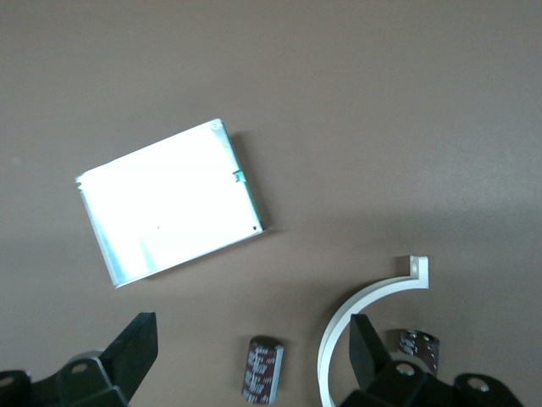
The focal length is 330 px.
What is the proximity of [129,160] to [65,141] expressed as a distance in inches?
3.84

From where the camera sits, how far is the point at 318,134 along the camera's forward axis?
29.6 cm

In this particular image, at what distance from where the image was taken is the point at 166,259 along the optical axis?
265 millimetres

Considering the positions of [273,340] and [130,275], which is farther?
[273,340]

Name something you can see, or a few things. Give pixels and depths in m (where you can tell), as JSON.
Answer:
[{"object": "dark capacitor", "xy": [264, 368], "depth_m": 0.267}, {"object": "white curved bracket", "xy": [356, 309]}]

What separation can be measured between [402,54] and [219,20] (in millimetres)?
170

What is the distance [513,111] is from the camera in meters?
0.285

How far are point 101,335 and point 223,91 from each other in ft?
0.836

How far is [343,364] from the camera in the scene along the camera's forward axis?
11.43 inches

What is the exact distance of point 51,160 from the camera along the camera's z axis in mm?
312

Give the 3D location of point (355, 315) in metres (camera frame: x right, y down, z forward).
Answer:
(0.036, 0.048, 0.144)

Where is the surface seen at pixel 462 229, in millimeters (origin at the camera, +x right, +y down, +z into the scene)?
(166, 19, 286)

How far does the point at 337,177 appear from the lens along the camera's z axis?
0.965 feet

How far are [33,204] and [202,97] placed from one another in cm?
19.3

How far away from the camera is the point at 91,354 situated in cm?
29.0

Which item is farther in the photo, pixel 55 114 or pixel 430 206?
pixel 55 114

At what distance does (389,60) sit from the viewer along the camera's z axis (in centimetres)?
29.3
